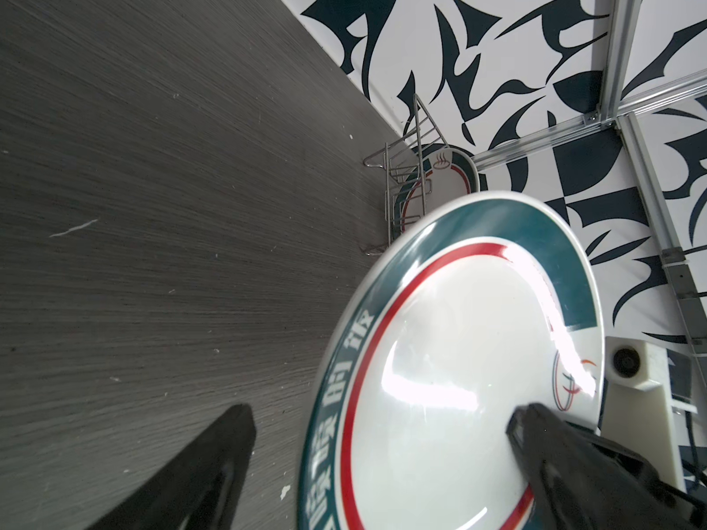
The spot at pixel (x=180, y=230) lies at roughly 23.7cm from the camera.
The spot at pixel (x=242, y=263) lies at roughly 27.5cm from the camera.
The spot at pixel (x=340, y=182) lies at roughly 41.9cm from the camera.
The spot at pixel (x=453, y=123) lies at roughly 65.9cm from the camera.
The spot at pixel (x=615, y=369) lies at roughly 20.1cm from the camera.
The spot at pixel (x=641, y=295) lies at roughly 54.6cm from the camera.
